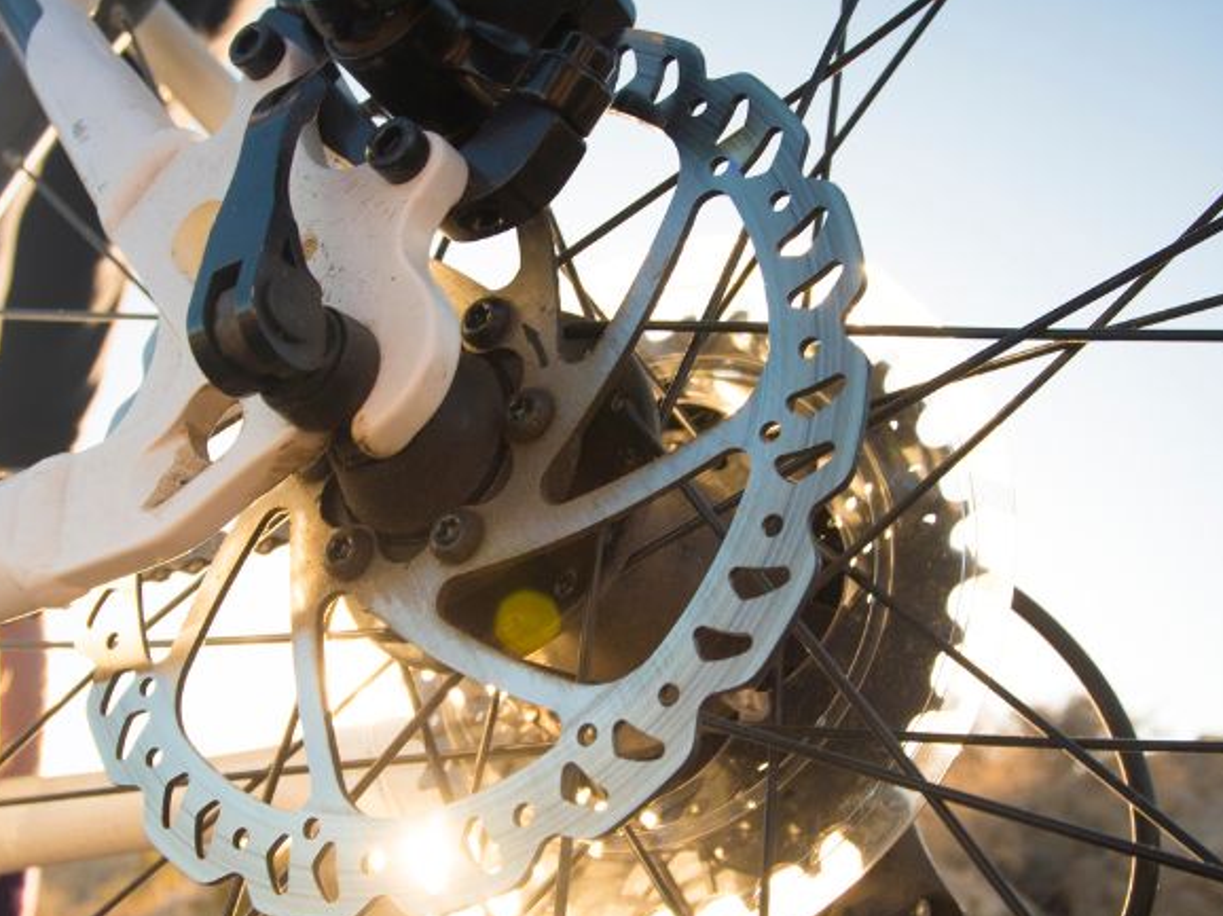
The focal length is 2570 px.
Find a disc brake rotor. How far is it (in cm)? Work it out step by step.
Location: (582, 606)
Endpoints: (301, 914), (855, 237)
Size in the image = sqrt((855 - 301)^2 + (914 - 237)^2) = 875 px
Real size ≈ 15.3 cm
Distance from the camera = focal length * real size / size in the image = 2570 * 15.3 / 875 = 44.9 cm
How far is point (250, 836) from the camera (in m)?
0.43
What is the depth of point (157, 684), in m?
0.46
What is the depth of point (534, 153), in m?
0.44
